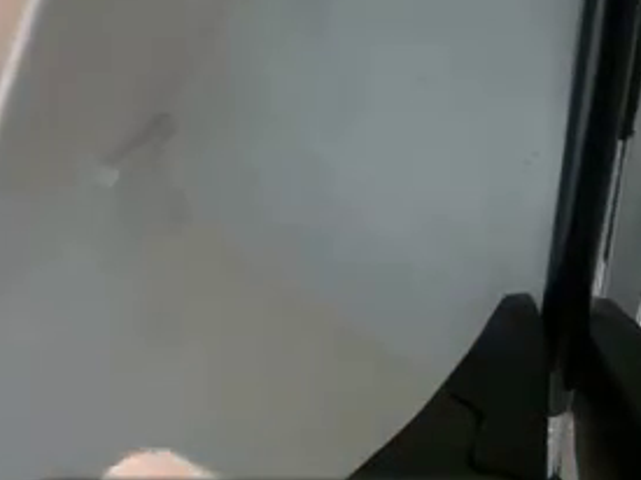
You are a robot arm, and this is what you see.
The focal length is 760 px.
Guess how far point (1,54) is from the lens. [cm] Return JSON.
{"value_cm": 15.1}
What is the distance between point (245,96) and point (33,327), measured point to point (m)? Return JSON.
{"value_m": 0.056}
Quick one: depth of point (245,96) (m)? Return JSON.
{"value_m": 0.157}
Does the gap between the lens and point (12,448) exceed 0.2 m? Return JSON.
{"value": false}
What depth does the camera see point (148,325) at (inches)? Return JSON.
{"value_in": 6.3}
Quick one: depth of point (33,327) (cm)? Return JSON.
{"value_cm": 14.5}
